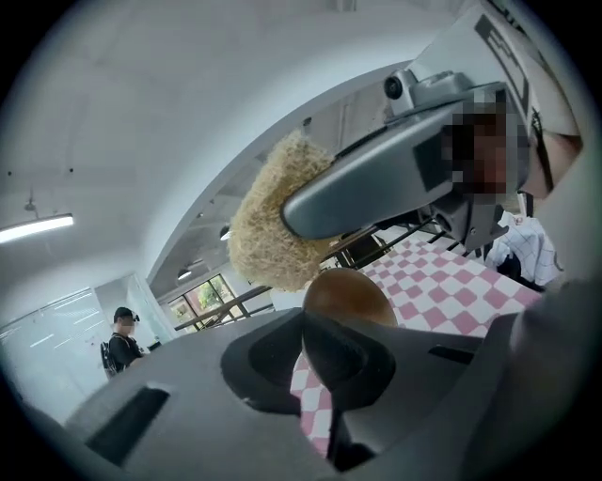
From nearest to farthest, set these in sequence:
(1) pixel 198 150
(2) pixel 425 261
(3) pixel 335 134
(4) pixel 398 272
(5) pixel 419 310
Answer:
(5) pixel 419 310 < (2) pixel 425 261 < (4) pixel 398 272 < (1) pixel 198 150 < (3) pixel 335 134

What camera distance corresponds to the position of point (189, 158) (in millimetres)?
1254

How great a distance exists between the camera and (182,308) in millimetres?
4724

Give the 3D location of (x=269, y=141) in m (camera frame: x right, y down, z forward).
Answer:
(-0.302, -0.941, 1.206)

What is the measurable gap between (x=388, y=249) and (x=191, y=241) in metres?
6.913

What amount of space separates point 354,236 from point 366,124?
5.859 metres

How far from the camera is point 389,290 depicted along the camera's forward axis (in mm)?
634

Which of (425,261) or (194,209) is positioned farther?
(194,209)

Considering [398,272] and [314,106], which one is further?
[314,106]

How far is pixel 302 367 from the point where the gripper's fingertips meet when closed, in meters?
0.628

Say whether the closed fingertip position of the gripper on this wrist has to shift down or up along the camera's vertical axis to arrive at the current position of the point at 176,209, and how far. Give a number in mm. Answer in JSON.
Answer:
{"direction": "up", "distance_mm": 405}

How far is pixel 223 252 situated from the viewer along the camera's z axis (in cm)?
664.7

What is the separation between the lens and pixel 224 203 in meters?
4.617

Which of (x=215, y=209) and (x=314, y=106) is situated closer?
(x=314, y=106)

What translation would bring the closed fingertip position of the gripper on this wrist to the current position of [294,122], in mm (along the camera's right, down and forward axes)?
(-62, -1148, 1013)

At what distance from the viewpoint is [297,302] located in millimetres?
419

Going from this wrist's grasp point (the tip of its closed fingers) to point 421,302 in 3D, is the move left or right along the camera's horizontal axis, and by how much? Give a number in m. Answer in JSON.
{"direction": "right", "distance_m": 0.478}

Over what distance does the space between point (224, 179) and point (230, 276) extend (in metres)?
8.024

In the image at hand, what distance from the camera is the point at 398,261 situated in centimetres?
80.5

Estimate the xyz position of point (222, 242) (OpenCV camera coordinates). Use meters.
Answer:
(-4.087, 0.255, 6.872)

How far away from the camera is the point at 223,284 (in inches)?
294.78

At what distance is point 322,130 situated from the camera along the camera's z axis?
3867 millimetres

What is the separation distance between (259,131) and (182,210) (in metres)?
1.274

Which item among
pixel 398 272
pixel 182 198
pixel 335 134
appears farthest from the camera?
pixel 335 134

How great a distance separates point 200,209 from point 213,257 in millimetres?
4986

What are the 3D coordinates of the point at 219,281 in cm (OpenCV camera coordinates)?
(-468.1, 251.8, 737.1)

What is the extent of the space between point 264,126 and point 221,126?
0.519 m
